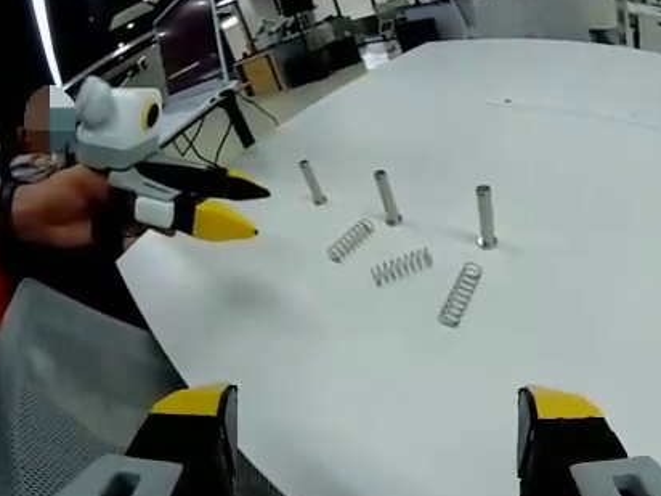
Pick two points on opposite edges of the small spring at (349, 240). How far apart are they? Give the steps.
Physical size ≈ 5.8 cm
Edges: (330, 258), (371, 222)
Apparent size = √((371 − 330)² + (258 − 222)²) = 55 px
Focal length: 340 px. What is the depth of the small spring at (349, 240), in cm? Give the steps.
Depth = focal length × physical size / apparent size = 340 × 5.8 / 55 = 35.9 cm
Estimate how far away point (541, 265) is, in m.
0.25
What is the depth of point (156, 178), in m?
0.26
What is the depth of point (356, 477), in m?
0.17
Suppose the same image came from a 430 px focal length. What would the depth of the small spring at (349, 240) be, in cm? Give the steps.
Depth = focal length × physical size / apparent size = 430 × 5.8 / 55 = 45.3 cm
